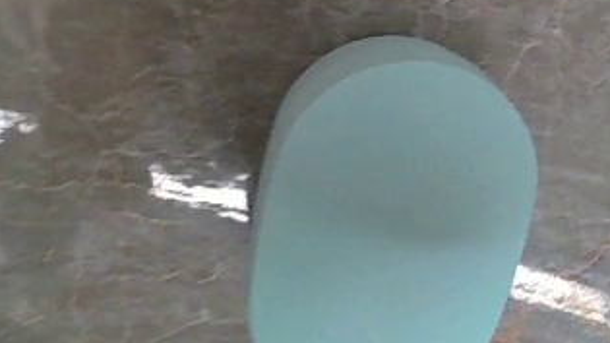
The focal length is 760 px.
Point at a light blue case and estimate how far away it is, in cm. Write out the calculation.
Location: (396, 188)
Opposite edges: (257, 195), (517, 260)
Size in pixels = √((517 − 257)² + (260 − 195)²) = 268 px
Actual size ≈ 4.1 cm
Distance = focal length × actual size / size in pixels = 760 × 4.1 / 268 = 11.6 cm
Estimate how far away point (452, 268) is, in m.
0.115
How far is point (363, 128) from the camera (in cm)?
10.8
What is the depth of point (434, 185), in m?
0.111
